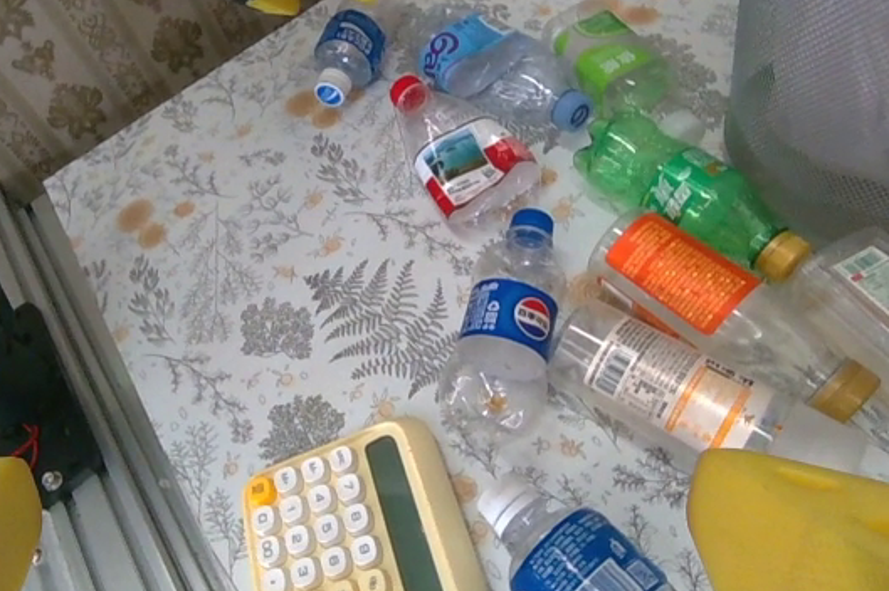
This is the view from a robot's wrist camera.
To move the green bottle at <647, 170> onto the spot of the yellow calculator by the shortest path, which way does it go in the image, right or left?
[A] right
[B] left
[B] left
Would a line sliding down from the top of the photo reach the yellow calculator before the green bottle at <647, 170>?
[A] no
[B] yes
[A] no
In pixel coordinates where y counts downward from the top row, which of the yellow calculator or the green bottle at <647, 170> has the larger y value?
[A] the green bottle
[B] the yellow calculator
[B] the yellow calculator
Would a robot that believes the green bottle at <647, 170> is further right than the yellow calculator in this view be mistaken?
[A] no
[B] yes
[A] no
